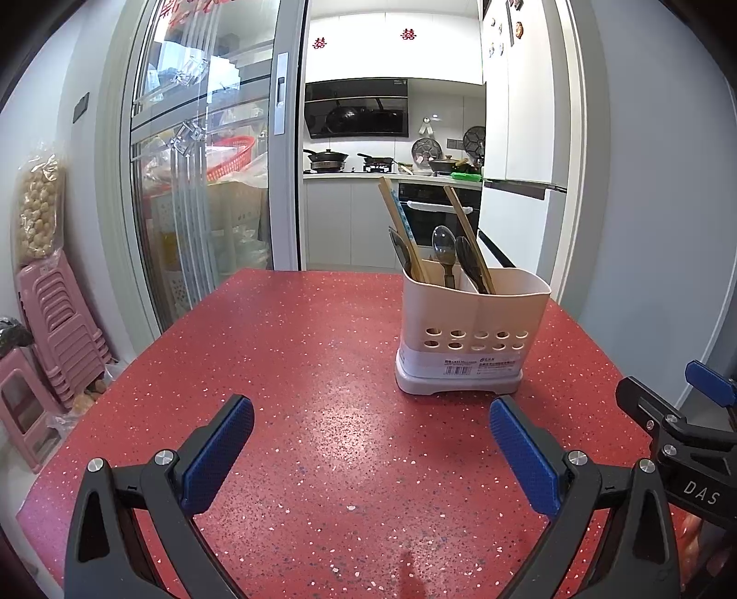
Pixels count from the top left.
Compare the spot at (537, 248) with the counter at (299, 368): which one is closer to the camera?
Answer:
Looking at the spot at (537, 248) and the counter at (299, 368), the camera sits closer to the counter at (299, 368).
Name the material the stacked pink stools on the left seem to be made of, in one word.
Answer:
Plastic
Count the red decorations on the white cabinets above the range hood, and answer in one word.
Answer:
Two
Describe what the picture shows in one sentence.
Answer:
A gripper's open jaws reach over a speckled red tabletop holding a pale utensil holder, with a white kitchen visible through a doorway behind it.
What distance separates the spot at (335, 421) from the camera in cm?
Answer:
From the lens, the spot at (335, 421) is about 27.1 cm away.
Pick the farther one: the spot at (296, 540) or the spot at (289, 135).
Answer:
Of the spot at (296, 540) and the spot at (289, 135), the one sitting further away is the spot at (289, 135).
